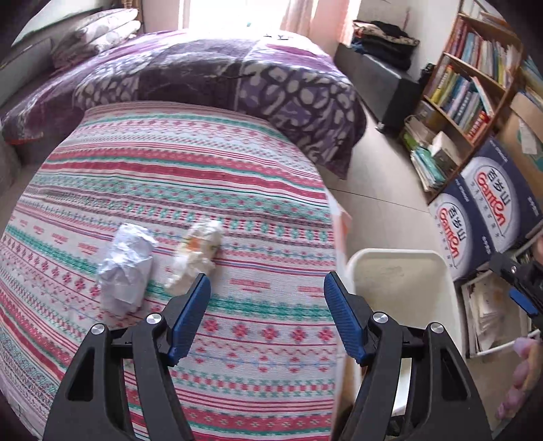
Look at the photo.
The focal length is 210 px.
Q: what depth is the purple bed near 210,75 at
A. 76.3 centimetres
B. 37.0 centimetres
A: B
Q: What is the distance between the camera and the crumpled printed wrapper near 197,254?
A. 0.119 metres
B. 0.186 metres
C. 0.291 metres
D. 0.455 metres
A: B
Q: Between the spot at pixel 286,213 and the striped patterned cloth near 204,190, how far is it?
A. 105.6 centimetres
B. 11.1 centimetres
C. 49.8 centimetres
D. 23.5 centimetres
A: B
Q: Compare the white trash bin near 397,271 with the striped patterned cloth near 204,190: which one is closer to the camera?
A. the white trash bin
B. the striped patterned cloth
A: B
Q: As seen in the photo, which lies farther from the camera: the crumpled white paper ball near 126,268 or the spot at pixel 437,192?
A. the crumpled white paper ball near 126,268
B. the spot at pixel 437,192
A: B
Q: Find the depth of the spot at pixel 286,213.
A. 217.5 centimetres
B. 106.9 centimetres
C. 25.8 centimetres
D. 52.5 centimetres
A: C
